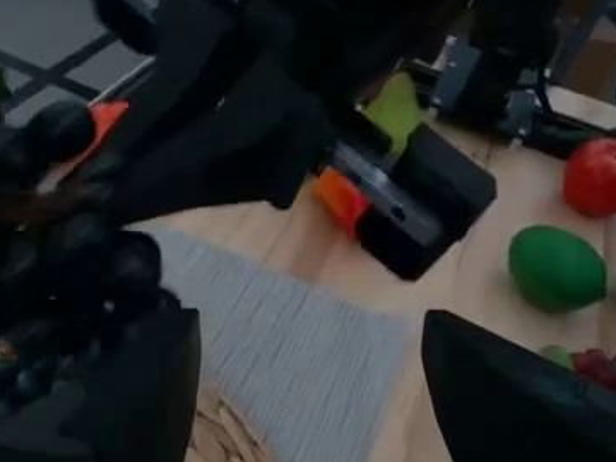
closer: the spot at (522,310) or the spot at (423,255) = the spot at (423,255)
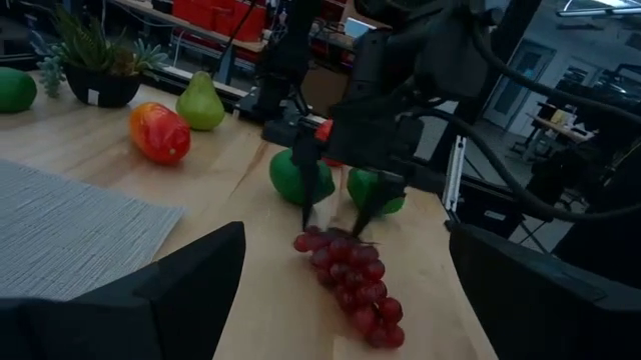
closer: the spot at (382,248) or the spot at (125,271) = the spot at (125,271)
